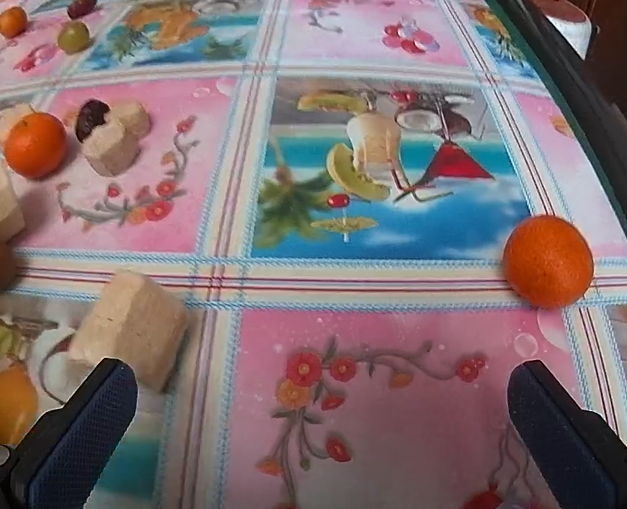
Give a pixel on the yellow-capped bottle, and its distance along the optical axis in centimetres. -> I can't see the yellow-capped bottle here.
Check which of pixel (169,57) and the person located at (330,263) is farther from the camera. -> The camera can't see the person from here.
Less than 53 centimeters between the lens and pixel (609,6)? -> No.
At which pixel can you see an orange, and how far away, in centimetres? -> (548,261), 13.7 centimeters
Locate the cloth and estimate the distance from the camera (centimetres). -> (381,186), 19.2 centimeters
